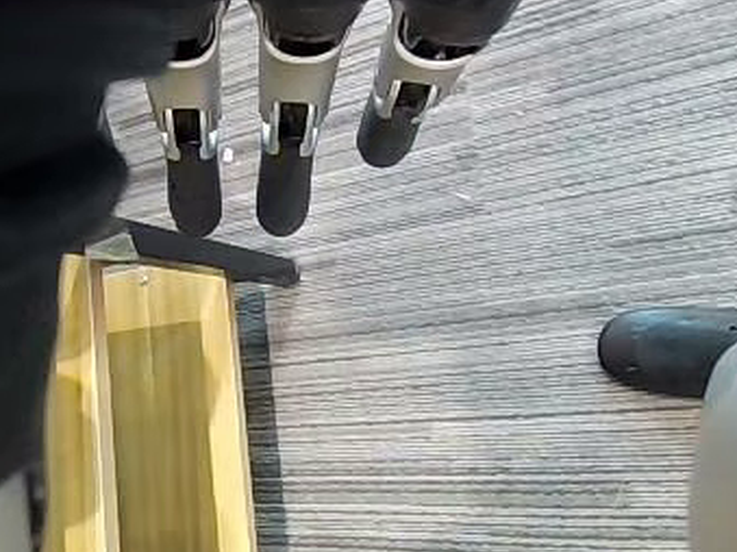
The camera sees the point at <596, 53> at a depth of 56.8 cm.
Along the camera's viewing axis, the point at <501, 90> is 59.0 cm out.
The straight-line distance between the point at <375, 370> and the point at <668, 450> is 23.1 cm.
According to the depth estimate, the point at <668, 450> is 54.6 cm from the camera.
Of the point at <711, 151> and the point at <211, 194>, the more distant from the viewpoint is the point at <711, 151>.
